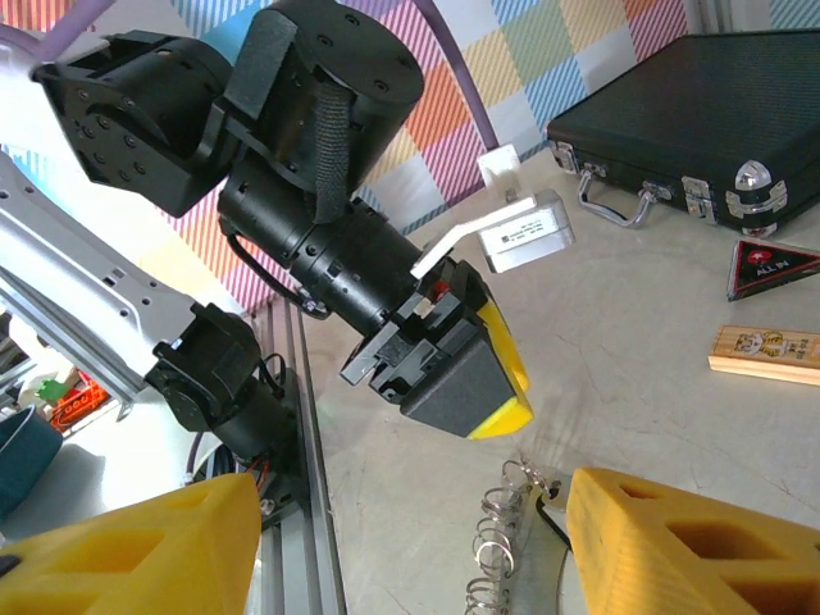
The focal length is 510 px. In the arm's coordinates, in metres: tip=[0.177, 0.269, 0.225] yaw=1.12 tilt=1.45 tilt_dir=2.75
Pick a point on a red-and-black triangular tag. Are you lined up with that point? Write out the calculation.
Red-and-black triangular tag: pixel (775, 263)
Where the gripper would land, going straight down: below the image
Error right in the image ≈ 0.193 m
Error up in the image ≈ 0.256 m
Image right, in the arm's axes = (cos(yaw), sin(yaw)) = (cos(1.12), sin(1.12)) = (0.436, 0.900)
Image up, in the arm's axes = (-sin(yaw), cos(yaw)) = (-0.900, 0.436)
Move = error right × image right + error up × image up = 0.193 × (0.436, 0.900) + 0.256 × (-0.900, 0.436) = (-0.146, 0.285) m
New position = tip + move = (0.177, 0.269) + (-0.146, 0.285) = (0.031, 0.554) m
Length of the move = √((-0.146)² + 0.285²) = 0.320 m
Lined up (within 0.02 m)? 0.320 ≥ 0.02, so no
